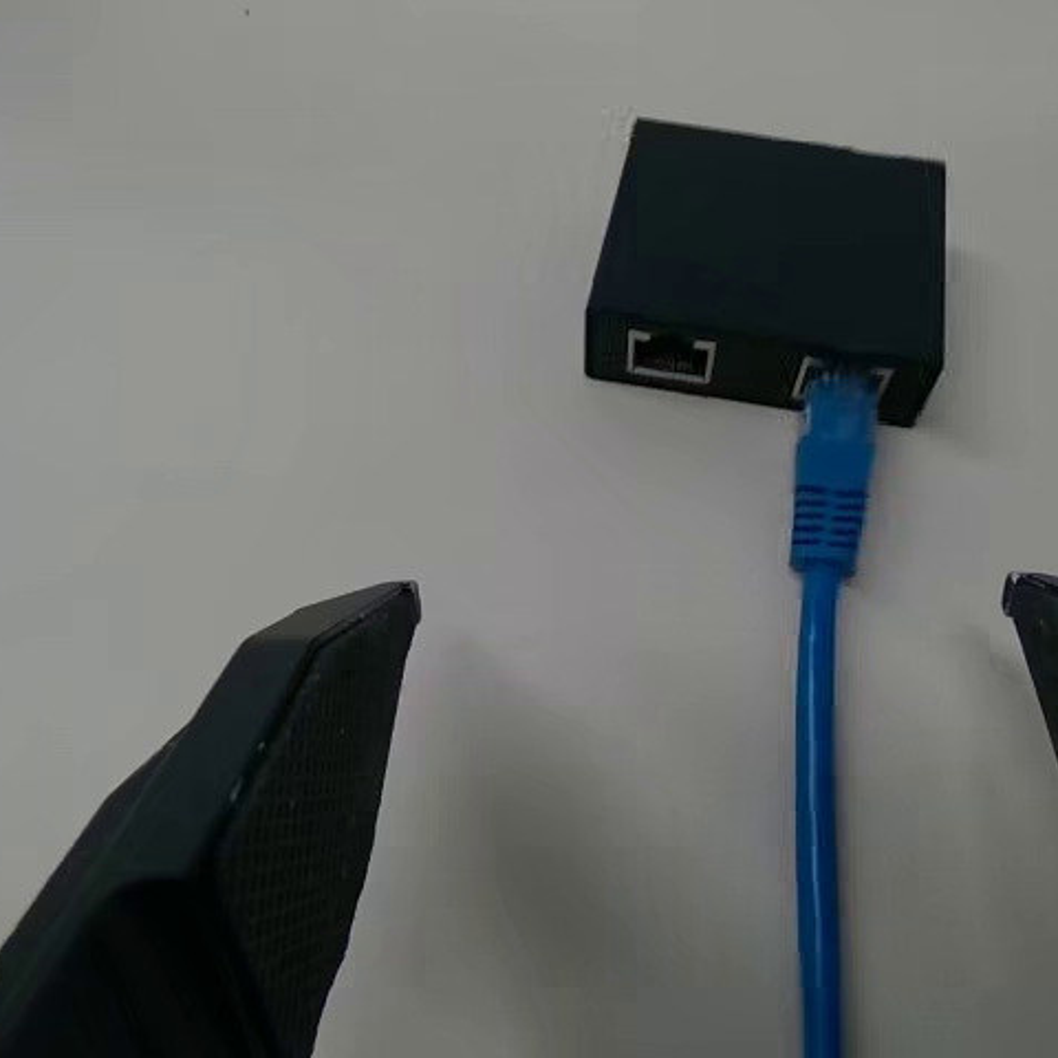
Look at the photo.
[request] Quick one: is the small black box under 20 millimeters wide? Answer in JSON.
[reply] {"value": false}
